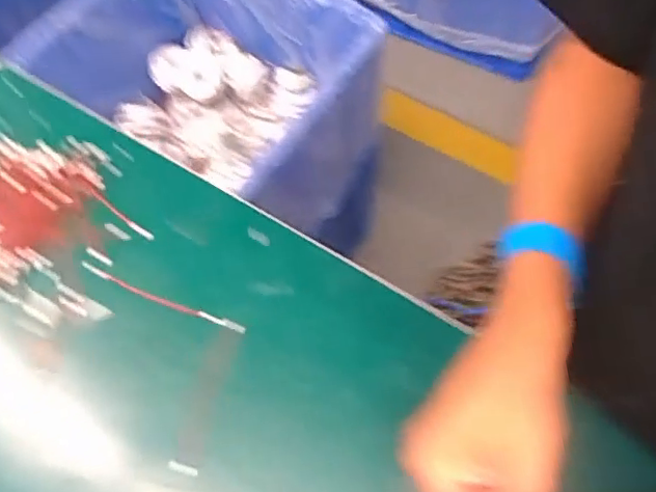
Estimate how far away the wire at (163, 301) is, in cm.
45.4
